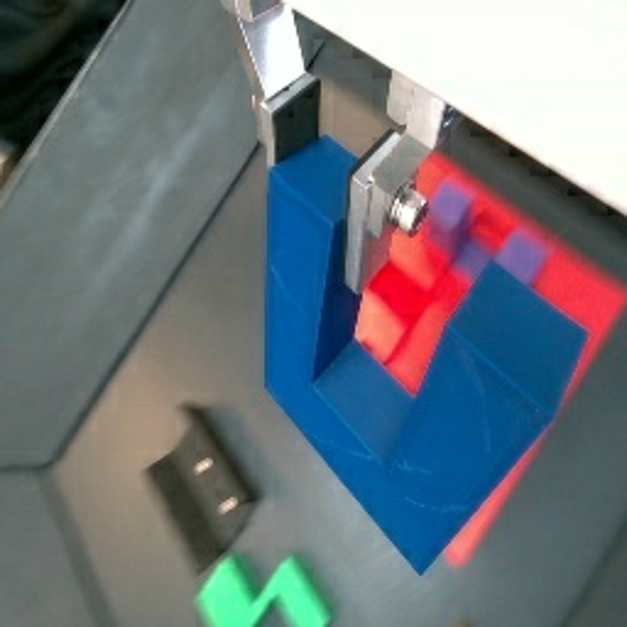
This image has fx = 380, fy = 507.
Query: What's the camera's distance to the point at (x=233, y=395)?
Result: The point at (x=233, y=395) sits about 49.4 centimeters away.
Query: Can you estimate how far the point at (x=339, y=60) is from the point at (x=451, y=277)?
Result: approx 31.0 centimeters
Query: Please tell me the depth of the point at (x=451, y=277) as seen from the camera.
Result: Close to 39.2 centimeters.
